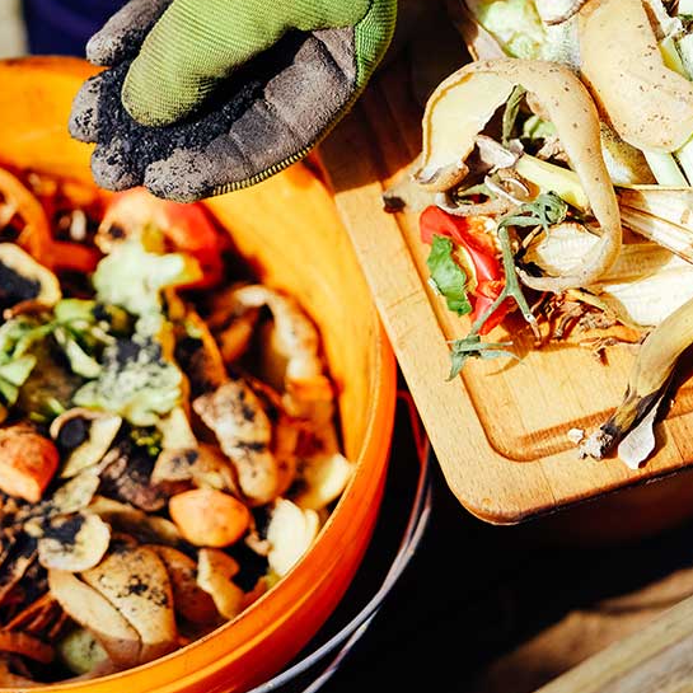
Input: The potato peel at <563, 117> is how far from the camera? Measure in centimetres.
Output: 64.0 centimetres or so.
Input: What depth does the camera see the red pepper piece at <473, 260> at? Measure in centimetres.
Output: The depth is 68.1 centimetres.
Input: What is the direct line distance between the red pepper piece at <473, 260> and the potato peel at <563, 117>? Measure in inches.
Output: Straight line: 2.7 inches.
